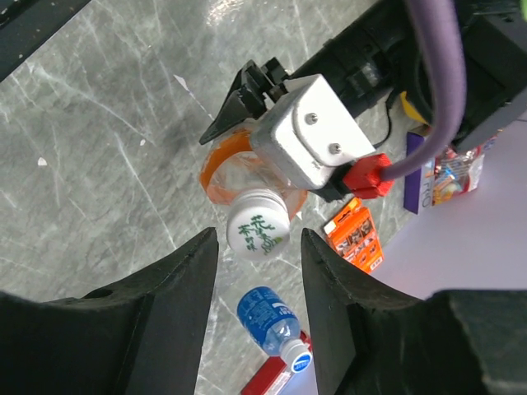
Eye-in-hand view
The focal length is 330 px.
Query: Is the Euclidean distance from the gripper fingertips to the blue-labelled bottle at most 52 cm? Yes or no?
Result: Yes.
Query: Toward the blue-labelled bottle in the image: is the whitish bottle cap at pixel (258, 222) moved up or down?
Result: Down.
